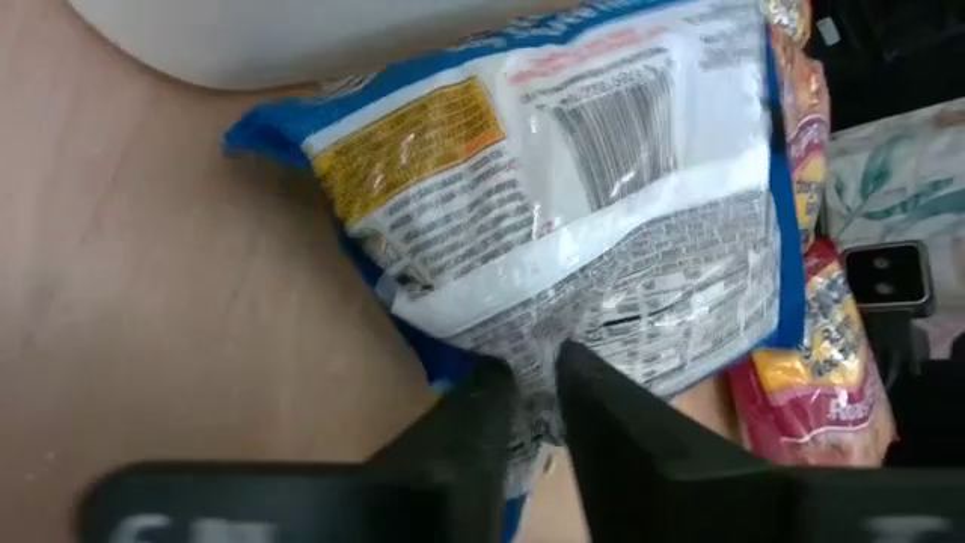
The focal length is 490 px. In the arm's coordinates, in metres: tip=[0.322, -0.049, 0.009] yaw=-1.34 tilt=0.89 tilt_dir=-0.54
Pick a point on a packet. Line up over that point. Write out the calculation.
Packet: at (811, 404)
Going straight down, the gripper lands at: (486, 365)
Gap right in the picture ≈ 0.172 m
Gap up in the picture ≈ -0.012 m
Picture right, in the arm's axes = (cos(yaw), sin(yaw)) = (cos(-1.34), sin(-1.34)) = (0.229, -0.973)
Picture up, in the arm's axes = (-sin(yaw), cos(yaw)) = (0.973, 0.229)
Move = gap right × picture right + gap up × picture up = 0.172 × (0.229, -0.973) + (-0.012) × (0.973, 0.229) = (0.028, -0.170) m
Target = tip + move = (0.322, -0.049) + (0.028, -0.170) = (0.350, -0.219) m
Length of the move = √(0.028² + (-0.170)²) = 0.172 m
Lined up to begin with (within 0.02 m)? 0.172 ≥ 0.02, so no
